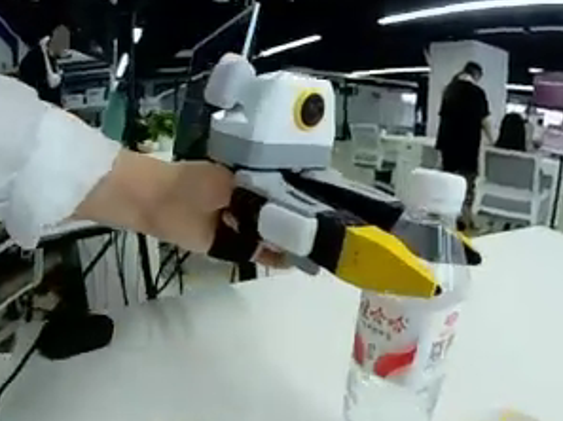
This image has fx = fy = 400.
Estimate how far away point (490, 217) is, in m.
2.687
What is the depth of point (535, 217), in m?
2.489
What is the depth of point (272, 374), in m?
0.392
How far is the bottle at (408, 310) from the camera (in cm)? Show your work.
True span ≈ 5.2 cm
Opposite edges: (363, 299), (455, 322)
Apparent span = √((455 - 363)² + (322 - 299)²) = 95 px
Depth = focal length × true span / apparent span = 400 × 5.2 / 95 = 21.9 cm
